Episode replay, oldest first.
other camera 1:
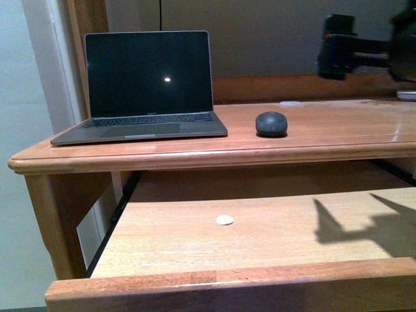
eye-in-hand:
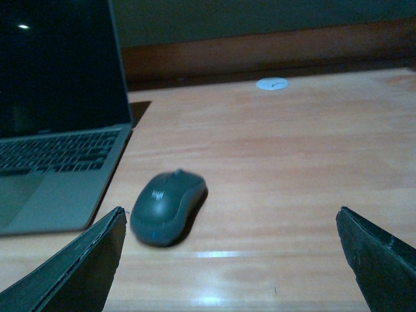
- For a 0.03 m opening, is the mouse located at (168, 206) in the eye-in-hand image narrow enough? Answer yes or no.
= no
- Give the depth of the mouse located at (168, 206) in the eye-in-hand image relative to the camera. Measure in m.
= 0.233
